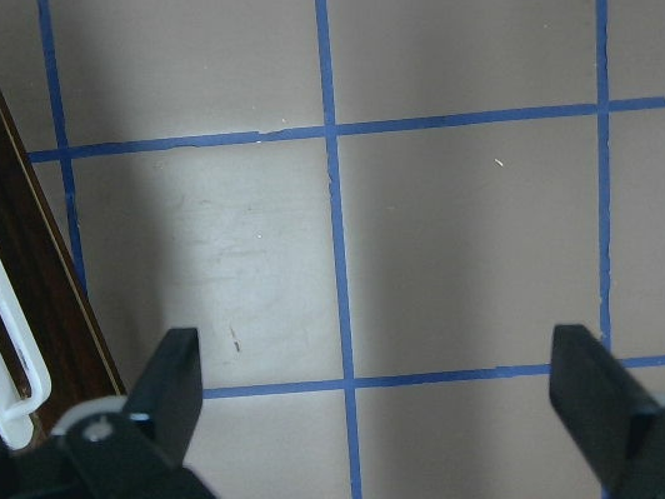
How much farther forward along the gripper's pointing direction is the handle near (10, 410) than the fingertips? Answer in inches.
About 7.2 inches along the axis.
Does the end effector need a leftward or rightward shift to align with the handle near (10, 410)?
Left, judging by the image.
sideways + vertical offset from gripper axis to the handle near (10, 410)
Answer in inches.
It's 8.7 inches to the left and 5.5 inches down.
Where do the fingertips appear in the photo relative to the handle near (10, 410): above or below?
The fingertips appear above the handle near (10, 410) in the photo.
